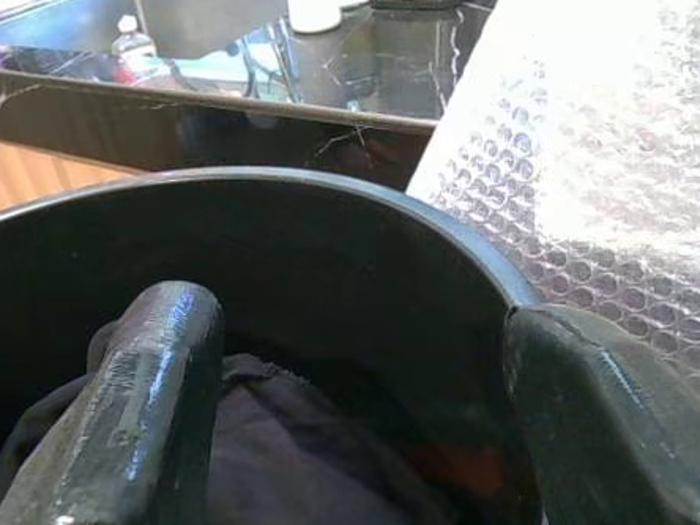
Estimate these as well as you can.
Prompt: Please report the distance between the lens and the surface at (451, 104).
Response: 10.2 in.

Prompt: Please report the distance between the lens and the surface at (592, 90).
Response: 8.4 in.

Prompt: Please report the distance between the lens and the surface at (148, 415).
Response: 2.5 in.

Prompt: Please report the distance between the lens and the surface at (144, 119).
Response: 26.0 in.

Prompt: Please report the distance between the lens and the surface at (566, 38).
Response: 8.5 in.

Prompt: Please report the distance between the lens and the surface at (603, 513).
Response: 2.8 in.

